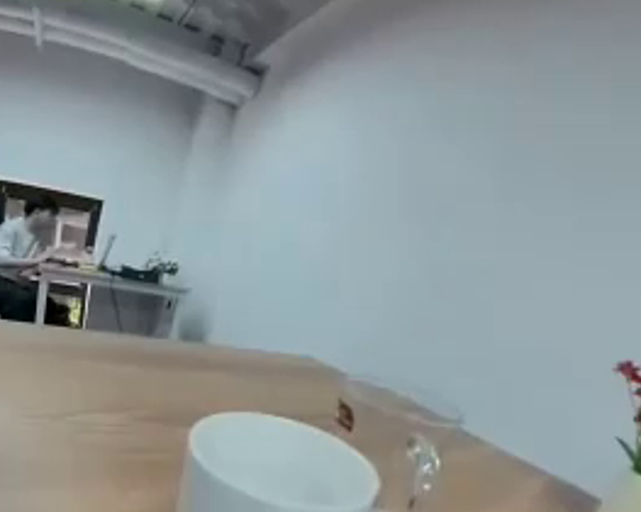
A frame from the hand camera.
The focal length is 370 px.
- farthest of the spot at pixel 118,198 and the spot at pixel 415,252: the spot at pixel 118,198
- range to the spot at pixel 393,271: 4.7 feet
- the spot at pixel 91,47 depth (from camera): 7.9 feet
- range to the spot at pixel 159,130: 10.0 feet
- the spot at pixel 32,145 distance from lens: 8.2 feet
- the spot at pixel 552,257 camera distance: 3.3 feet
